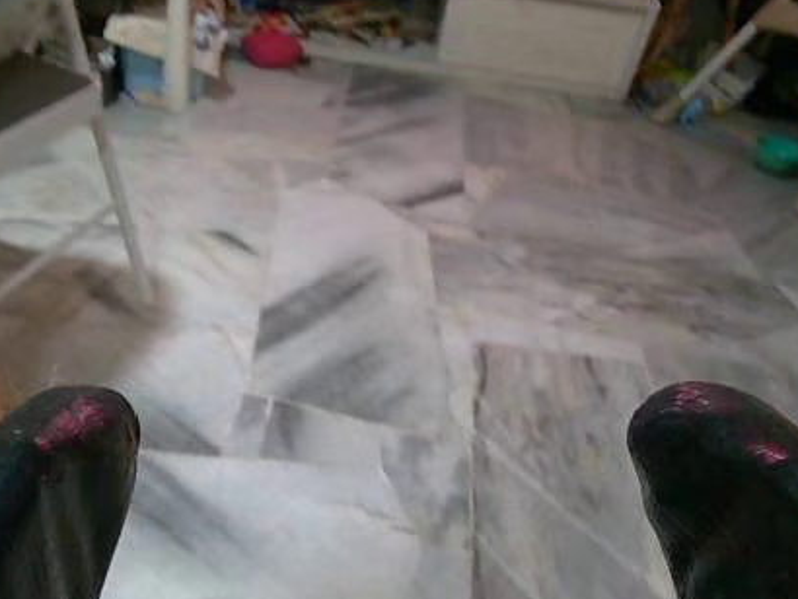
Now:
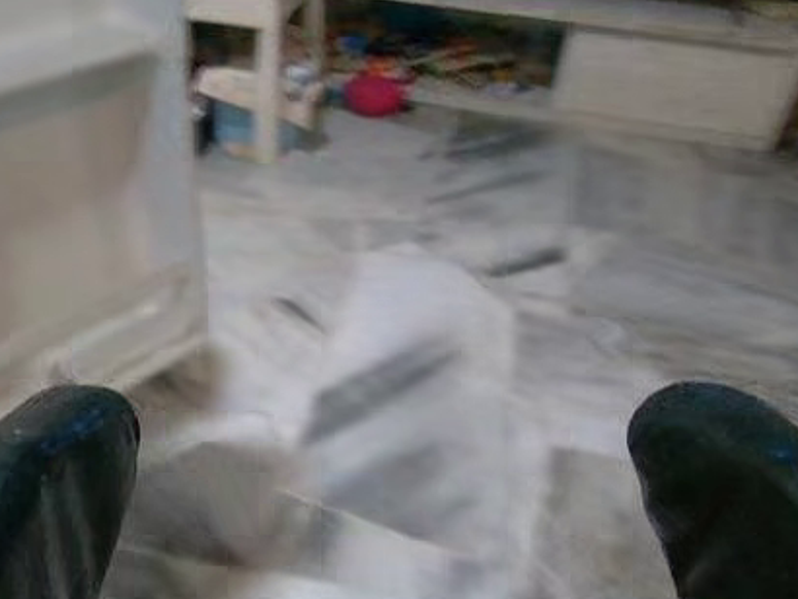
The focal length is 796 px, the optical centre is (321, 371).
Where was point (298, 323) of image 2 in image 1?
[235, 251]
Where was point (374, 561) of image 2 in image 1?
[338, 442]
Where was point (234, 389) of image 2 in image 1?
[186, 309]
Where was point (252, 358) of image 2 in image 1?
[197, 282]
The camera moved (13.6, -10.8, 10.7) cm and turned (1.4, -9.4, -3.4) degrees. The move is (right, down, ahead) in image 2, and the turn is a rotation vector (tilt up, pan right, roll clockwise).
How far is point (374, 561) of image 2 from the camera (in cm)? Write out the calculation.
Match in image 1: (338, 442)
Lens distortion: small
Without the rotation = (338, 442) rotated by (-1.4, 9.4, 3.4) degrees = (465, 468)
Shift in y = 468 - 561 = -93 px
Pixels from centre = 468 - 371 = 97 px
Depth = (focal length * move down - pixels from centre * move ahead) / shift = (796 * (-10.8) - 97 * 10.7) / (-93) = (-8596.8 - 1037.9) / (-93) = -9634.7 / (-93) = 103.6 cm
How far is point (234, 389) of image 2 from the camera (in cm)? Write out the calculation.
Match in image 1: (186, 309)
Lens distortion: small
Without the rotation = (186, 309) rotated by (-1.4, 9.4, 3.4) degrees = (321, 325)
Shift in x = 321 - 234 = 87 px
Pixels from centre = 321 - 321 = 0 px
Depth = (focal length * move right - pixels from centre * move ahead) / shift = (796 * 13.6 - 0 * 10.7) / 87 = (10825.6 - 0) / 87 = 10825.6 / 87 = 124.4 cm
